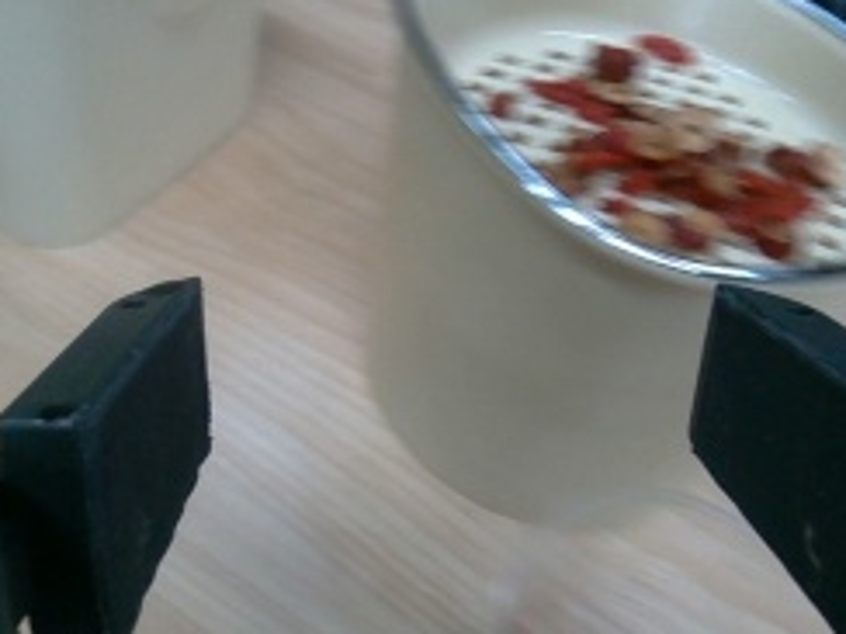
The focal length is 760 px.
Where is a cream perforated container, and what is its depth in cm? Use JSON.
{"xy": [539, 313], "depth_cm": 17.3}
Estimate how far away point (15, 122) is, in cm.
24.9
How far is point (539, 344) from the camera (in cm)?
18.0
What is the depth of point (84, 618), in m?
0.07
